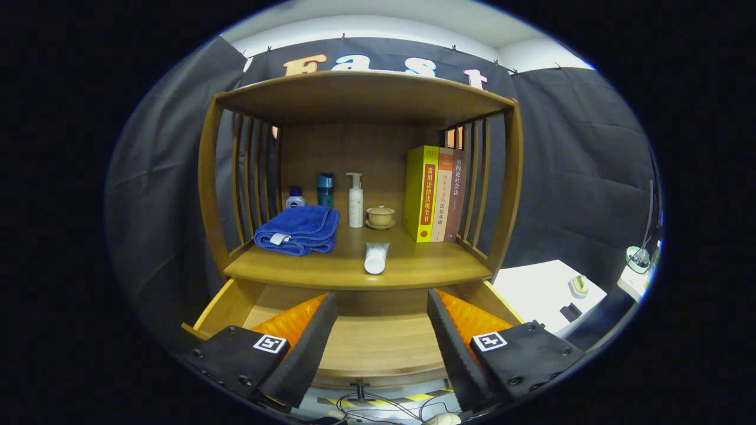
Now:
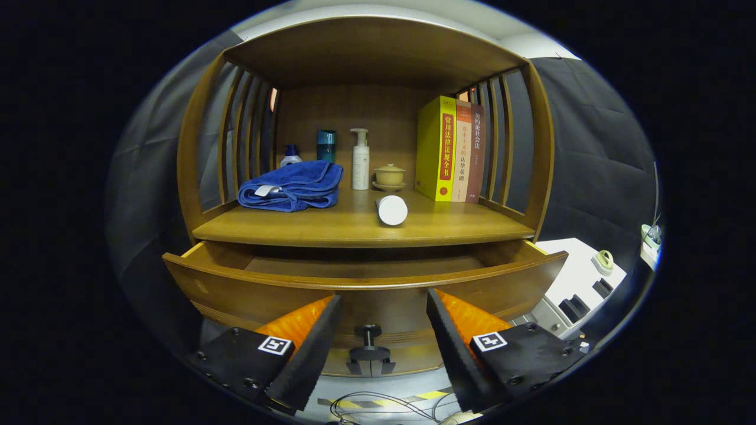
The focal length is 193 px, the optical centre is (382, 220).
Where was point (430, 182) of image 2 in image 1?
[414, 224]
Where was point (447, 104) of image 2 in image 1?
[431, 153]
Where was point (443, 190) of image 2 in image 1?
[423, 233]
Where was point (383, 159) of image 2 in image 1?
[375, 199]
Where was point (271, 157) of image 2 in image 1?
[277, 195]
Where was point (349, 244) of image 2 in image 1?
[343, 288]
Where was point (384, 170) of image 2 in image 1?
[375, 212]
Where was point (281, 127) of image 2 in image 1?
[284, 164]
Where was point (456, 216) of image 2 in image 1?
[430, 260]
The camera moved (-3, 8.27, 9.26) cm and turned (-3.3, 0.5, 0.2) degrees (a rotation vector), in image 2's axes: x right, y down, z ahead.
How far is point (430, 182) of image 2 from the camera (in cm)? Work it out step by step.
In image 1: (414, 224)
Lens distortion: too large to triangulate
Estimated depth ≈ 43.2 cm
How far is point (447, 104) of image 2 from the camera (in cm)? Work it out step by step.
In image 1: (431, 153)
Lens distortion: too large to triangulate
Estimated depth ≈ 32.8 cm
